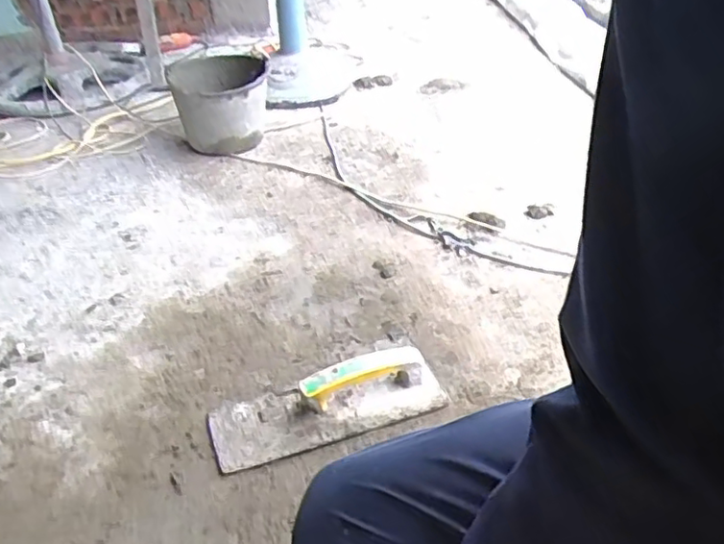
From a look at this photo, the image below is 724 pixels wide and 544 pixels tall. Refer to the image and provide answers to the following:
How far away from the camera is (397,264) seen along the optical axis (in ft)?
3.622

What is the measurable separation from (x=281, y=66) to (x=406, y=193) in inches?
29.90

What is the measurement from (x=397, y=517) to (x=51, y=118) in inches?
70.57

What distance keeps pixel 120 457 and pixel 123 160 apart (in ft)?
3.224

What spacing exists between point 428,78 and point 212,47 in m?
1.132

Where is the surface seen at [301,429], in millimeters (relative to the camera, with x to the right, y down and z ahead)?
(-74, 195, 793)

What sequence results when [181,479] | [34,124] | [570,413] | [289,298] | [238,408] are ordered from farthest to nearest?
[34,124], [289,298], [238,408], [181,479], [570,413]

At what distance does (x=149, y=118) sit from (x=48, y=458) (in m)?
1.229

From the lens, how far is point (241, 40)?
2507 millimetres

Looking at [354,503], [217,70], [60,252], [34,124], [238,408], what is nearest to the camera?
[354,503]

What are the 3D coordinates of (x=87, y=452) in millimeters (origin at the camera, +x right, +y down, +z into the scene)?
(-344, 226, 801)

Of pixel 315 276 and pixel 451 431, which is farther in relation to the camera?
pixel 315 276

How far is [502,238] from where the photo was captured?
1131 millimetres

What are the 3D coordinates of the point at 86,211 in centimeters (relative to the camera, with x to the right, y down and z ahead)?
(-57.1, -12.5, 132.7)

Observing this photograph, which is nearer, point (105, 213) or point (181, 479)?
point (181, 479)

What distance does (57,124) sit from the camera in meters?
1.814

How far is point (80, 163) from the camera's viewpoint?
1.558m

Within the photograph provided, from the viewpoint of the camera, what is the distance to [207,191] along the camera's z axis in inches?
54.37

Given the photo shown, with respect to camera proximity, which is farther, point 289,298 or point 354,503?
point 289,298

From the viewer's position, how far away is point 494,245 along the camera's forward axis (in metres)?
1.117

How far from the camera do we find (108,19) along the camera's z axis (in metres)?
2.605

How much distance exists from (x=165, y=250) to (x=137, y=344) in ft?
0.817

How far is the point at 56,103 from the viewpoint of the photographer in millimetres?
1911
